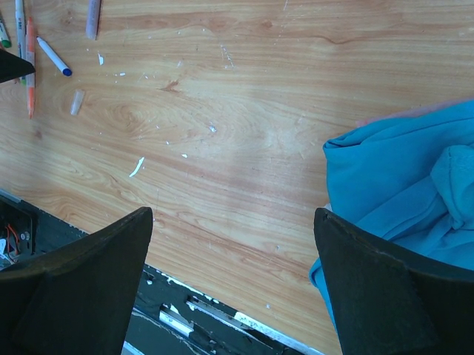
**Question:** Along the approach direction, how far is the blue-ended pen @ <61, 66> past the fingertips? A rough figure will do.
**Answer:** 26 centimetres

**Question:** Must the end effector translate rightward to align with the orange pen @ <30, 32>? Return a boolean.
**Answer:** false

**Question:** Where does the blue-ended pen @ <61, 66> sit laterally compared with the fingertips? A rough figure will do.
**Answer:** 22 centimetres left

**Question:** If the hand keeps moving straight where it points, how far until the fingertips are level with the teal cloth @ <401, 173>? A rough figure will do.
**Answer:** 3 centimetres

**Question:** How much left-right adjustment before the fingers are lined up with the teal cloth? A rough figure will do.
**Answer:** 11 centimetres right

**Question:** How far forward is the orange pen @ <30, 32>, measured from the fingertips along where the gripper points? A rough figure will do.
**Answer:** 33 centimetres

